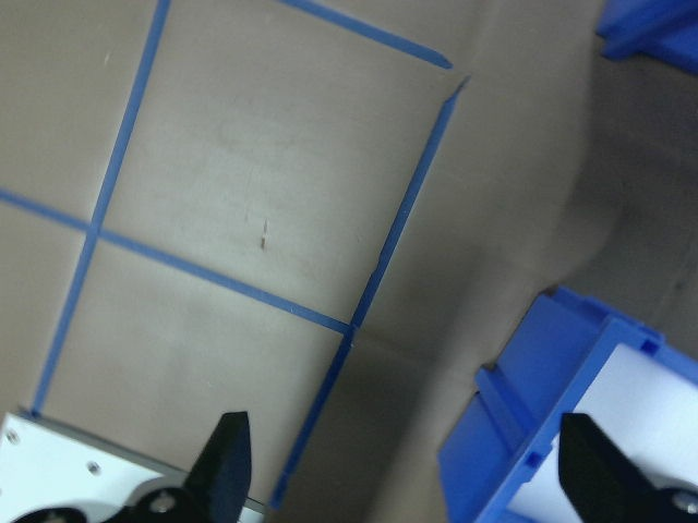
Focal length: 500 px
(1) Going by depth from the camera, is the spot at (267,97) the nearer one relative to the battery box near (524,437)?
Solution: No
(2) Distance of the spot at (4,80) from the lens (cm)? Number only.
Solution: 41.4
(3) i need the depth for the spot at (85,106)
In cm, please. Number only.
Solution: 41.7
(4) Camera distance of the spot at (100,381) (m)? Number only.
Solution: 0.460
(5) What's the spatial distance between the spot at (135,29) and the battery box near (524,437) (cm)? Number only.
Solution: 42.2
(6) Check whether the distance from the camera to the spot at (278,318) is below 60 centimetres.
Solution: Yes
